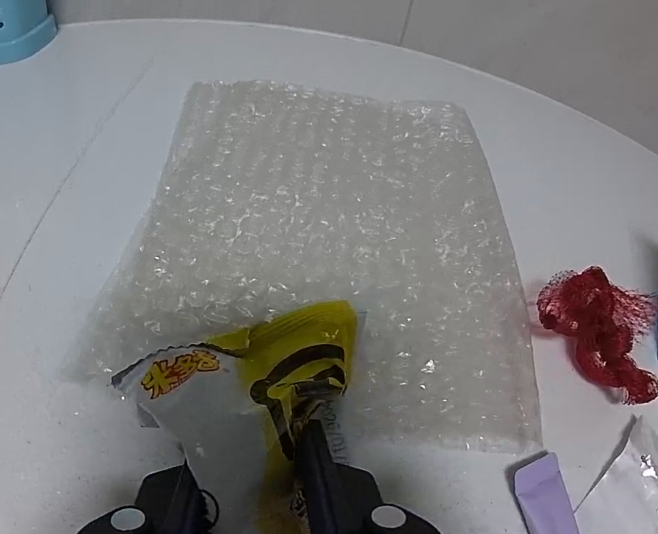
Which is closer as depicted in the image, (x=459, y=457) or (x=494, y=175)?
(x=459, y=457)

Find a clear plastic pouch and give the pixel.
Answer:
[631, 494]

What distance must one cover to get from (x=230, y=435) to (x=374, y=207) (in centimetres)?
14.7

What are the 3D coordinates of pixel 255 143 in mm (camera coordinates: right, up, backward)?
(-38, 69, -233)

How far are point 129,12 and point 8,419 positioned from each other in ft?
1.218

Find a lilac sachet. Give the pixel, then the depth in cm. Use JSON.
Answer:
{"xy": [549, 522], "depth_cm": 13.2}

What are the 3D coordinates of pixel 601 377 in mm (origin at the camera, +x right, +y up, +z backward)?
(130, -45, -172)

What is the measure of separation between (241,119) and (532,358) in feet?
0.659

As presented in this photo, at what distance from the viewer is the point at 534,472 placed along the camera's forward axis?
14.3 centimetres

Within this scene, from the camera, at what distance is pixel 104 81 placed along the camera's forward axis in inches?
10.29

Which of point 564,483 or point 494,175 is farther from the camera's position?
point 494,175

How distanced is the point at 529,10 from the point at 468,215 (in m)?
0.253

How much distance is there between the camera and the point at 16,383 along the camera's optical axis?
126 mm

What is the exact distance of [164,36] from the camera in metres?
0.316

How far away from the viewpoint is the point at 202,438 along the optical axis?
3.65 inches

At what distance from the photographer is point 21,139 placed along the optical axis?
8.37 inches

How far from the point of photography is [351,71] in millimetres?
314

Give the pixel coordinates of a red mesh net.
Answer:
[596, 333]

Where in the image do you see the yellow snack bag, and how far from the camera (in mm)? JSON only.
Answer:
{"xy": [246, 437], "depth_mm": 97}

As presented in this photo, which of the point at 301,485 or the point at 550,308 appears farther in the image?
the point at 550,308

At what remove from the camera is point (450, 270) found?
0.659 ft
